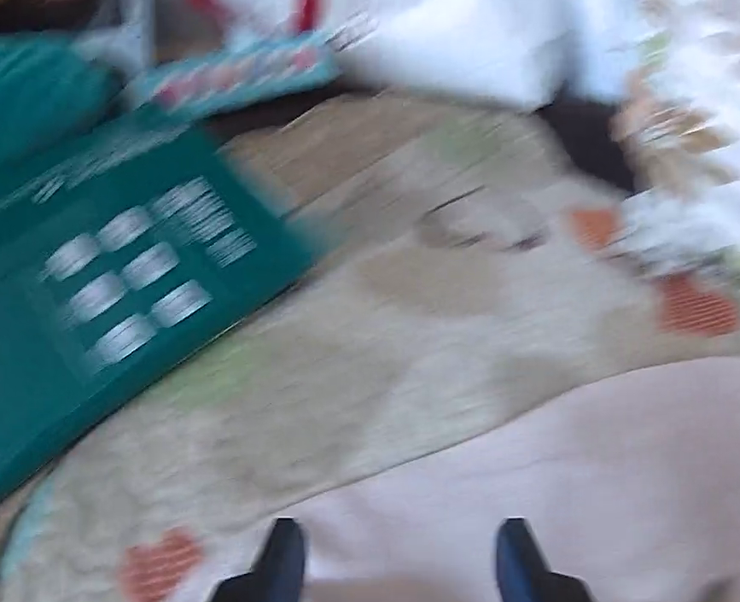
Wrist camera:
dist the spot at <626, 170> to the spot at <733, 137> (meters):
0.158
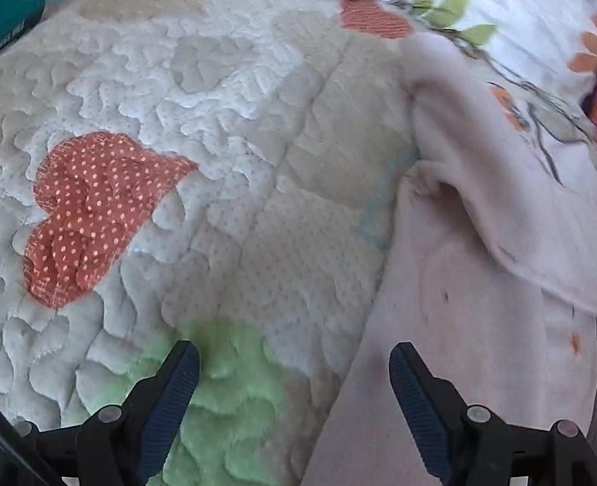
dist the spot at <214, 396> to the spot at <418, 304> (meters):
0.103
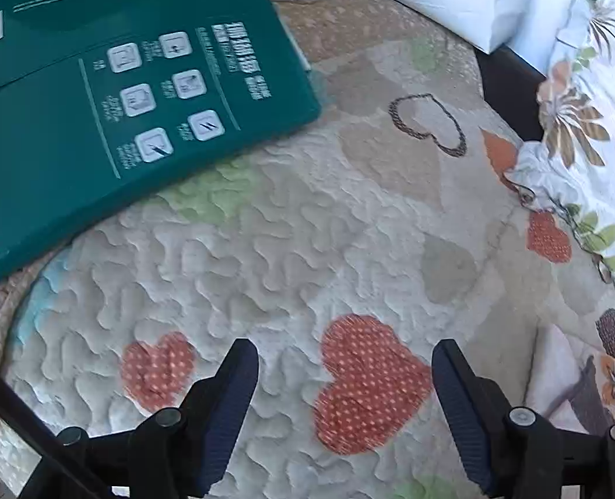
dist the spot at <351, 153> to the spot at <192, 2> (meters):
0.189
